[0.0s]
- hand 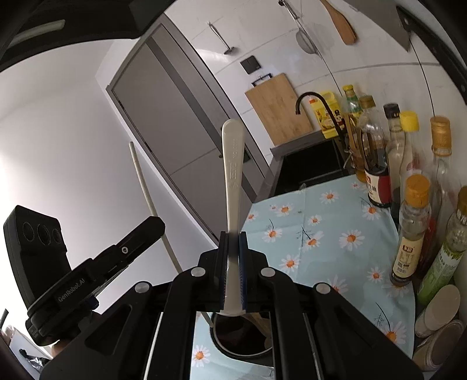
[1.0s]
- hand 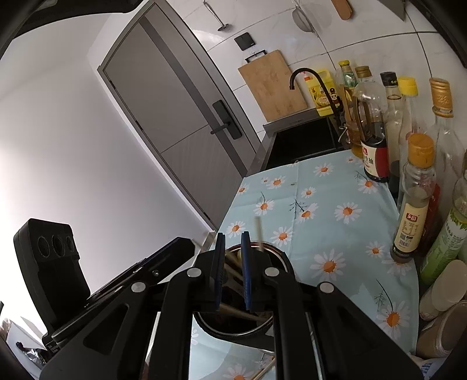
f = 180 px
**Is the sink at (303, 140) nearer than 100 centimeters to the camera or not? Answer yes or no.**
Yes.

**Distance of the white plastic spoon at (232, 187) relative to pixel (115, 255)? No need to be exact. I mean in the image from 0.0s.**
10 centimeters.

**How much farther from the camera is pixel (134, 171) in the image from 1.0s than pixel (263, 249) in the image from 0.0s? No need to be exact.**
91 centimeters.

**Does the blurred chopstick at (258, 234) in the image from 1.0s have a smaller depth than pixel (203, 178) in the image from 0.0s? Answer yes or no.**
Yes.

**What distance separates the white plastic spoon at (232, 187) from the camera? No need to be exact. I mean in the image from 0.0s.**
12 centimeters.

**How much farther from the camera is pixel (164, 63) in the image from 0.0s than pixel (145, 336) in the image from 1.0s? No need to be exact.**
89 centimeters.

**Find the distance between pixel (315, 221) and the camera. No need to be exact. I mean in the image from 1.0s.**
36 centimeters.

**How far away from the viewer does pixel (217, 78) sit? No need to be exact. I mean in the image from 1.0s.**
91 centimeters.

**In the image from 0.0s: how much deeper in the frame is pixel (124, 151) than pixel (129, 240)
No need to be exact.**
125 centimeters.

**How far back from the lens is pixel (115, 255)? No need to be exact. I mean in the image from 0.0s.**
10 centimeters.

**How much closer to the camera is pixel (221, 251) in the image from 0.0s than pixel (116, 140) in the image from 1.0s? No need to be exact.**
117 centimeters.

